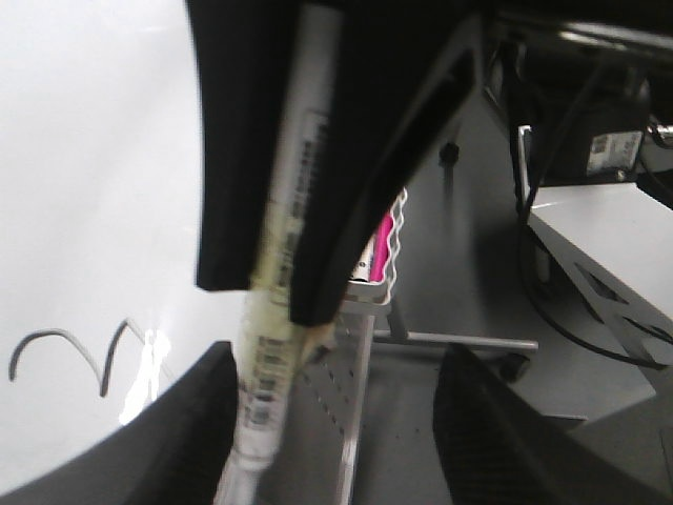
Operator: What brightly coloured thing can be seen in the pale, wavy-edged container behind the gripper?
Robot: A bright pink item is in the container.
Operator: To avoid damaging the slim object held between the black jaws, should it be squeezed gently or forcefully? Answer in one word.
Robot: Gently
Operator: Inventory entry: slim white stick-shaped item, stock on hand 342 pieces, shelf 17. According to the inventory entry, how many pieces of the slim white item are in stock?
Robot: There are 342 pieces in stock.
Operator: Do I correct left or right to get aligned with the white marker at (x=277, y=317)?
Robot: Left.
Operator: On the wrist camera, does the arm need to shift up or down to be pointed dead at the white marker at (x=277, y=317)?
Robot: Up.
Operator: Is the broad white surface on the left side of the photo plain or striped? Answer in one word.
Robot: Plain
